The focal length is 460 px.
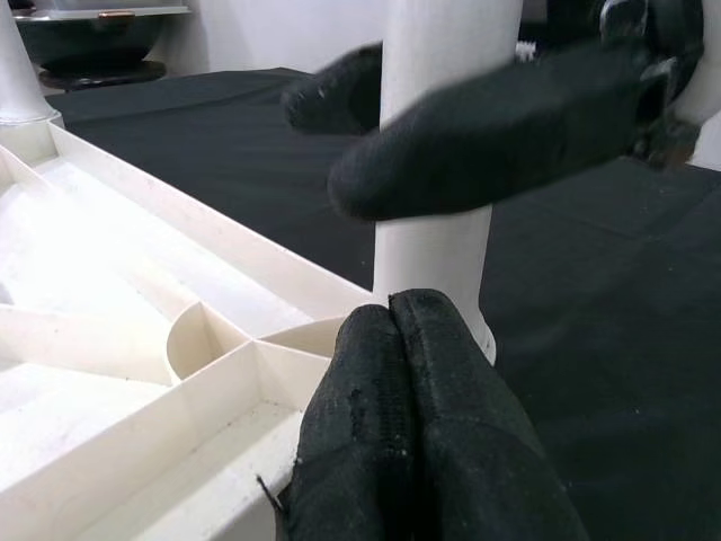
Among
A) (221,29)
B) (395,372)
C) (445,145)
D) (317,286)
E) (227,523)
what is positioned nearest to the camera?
(395,372)

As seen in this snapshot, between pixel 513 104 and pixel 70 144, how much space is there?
1.229 feet

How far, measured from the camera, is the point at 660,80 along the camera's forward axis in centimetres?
9.4

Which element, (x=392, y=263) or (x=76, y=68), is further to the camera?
(x=76, y=68)

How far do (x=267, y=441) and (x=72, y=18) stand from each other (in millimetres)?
1012

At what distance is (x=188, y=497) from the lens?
0.130 metres

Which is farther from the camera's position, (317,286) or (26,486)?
(317,286)

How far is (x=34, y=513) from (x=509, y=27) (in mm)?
169

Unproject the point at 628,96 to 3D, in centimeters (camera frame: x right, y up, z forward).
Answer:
(5.5, 3.6, 9.3)

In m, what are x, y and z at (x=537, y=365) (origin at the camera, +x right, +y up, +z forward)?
(0.078, -0.041, 0.200)

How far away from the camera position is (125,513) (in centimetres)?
12.7

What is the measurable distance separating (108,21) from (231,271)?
3.063 feet

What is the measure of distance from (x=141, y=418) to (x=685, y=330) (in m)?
0.239

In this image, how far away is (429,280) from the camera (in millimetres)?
141

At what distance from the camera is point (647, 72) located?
3.68 inches

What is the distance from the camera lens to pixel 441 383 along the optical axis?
2.50 inches

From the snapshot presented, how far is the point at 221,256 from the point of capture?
9.48 inches

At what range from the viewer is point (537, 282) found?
0.839 ft

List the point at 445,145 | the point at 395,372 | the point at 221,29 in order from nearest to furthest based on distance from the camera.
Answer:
the point at 395,372, the point at 445,145, the point at 221,29

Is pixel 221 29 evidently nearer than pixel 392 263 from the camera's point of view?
No

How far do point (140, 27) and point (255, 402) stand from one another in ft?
3.477

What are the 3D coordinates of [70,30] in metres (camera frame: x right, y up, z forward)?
(-0.552, 0.458, 0.868)

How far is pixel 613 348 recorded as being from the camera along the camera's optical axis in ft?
0.688
